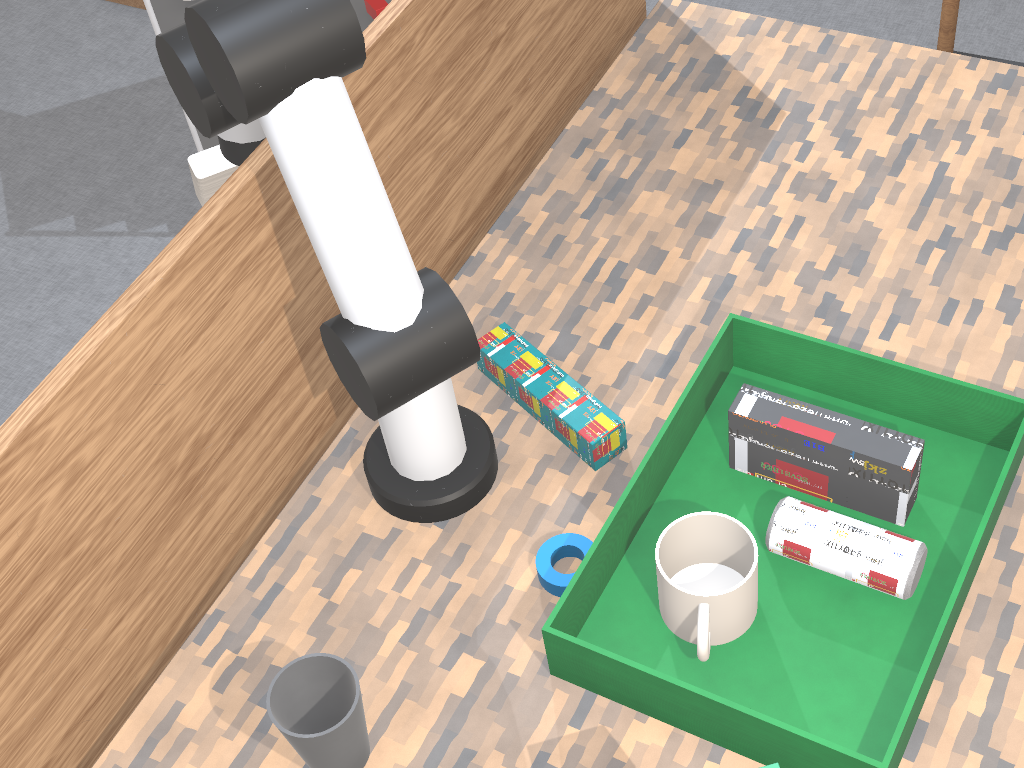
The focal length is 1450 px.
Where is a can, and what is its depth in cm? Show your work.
Position in the image: (846, 547)
Endpoints: (770, 521), (921, 573)
Apparent size = √((921 - 770)² + (573 - 521)²) = 160 px
Real size ≈ 13.7 cm
Distance = focal length · real size / apparent size = 1450 · 13.7 / 160 = 124.2 cm
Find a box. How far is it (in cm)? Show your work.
Position in the image: (552, 396)
Endpoints: (532, 416), (568, 375)
Apparent size = √((568 - 532)² + (416 - 375)²) = 55 px
Real size ≈ 5.6 cm
Distance = focal length · real size / apparent size = 1450 · 5.6 / 55 = 147.6 cm
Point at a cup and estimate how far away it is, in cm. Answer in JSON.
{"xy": [317, 708], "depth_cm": 124.6}
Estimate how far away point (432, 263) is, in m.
1.639
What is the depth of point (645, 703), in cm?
122.8
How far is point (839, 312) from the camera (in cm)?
152.3
